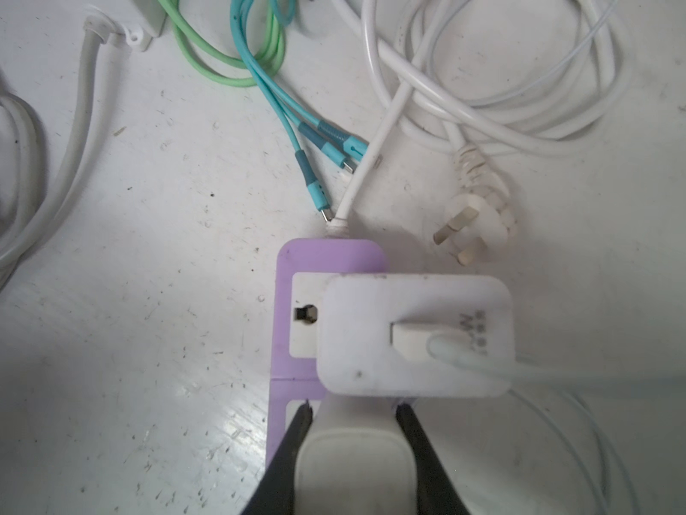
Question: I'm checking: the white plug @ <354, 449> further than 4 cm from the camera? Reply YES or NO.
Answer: YES

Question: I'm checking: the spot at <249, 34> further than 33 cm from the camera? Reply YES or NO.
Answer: NO

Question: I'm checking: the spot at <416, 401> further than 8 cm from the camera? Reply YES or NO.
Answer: YES

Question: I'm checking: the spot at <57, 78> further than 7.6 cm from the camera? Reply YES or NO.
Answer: YES

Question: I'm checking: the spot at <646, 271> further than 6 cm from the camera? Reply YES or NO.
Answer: YES

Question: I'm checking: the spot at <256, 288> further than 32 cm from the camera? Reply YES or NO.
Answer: NO

